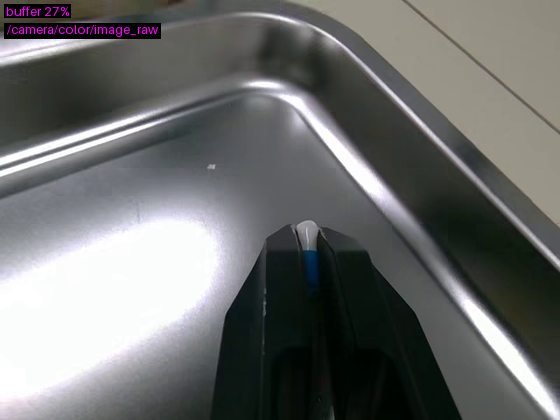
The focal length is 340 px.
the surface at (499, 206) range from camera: 97mm
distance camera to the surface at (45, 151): 111mm
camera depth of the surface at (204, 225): 110mm
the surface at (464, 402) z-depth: 95mm
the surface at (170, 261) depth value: 102mm
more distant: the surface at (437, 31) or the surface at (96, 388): The surface at (437, 31)
